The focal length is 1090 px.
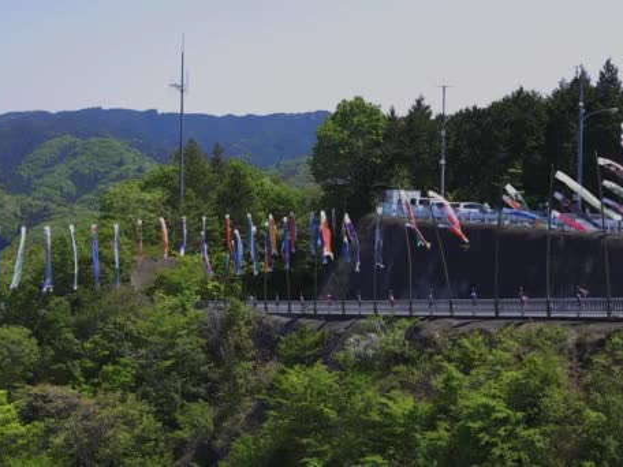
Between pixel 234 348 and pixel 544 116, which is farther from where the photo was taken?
pixel 544 116

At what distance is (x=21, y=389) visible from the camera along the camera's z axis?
5186cm

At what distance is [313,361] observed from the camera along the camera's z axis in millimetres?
47044

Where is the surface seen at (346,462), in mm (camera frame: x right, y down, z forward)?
(1117, 7333, 35046)

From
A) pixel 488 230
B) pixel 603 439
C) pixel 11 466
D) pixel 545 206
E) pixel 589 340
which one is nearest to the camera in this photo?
pixel 603 439

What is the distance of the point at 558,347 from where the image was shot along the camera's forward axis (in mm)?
35187

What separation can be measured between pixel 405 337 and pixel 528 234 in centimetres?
1384

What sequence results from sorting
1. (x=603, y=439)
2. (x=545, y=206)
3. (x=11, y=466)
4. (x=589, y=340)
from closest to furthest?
(x=603, y=439) → (x=589, y=340) → (x=11, y=466) → (x=545, y=206)

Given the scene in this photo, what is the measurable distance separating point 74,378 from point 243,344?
9057mm

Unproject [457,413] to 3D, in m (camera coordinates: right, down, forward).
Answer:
(4.26, 5.26, 31.93)

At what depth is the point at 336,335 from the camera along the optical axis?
47.0 metres

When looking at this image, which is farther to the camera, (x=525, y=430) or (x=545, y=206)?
(x=545, y=206)

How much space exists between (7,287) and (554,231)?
102ft

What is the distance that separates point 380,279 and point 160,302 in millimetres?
13179

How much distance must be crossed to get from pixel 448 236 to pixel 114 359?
1880 centimetres

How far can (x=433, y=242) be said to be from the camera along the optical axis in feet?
197

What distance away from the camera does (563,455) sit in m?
29.3

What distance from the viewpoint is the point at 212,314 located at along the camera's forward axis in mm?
53951

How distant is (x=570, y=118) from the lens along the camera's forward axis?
235 ft

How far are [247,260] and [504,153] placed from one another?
20.3m

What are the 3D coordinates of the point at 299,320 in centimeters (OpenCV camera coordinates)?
(-54, 403, 5081)

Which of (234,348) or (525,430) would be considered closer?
(525,430)

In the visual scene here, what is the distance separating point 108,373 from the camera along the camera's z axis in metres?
52.8
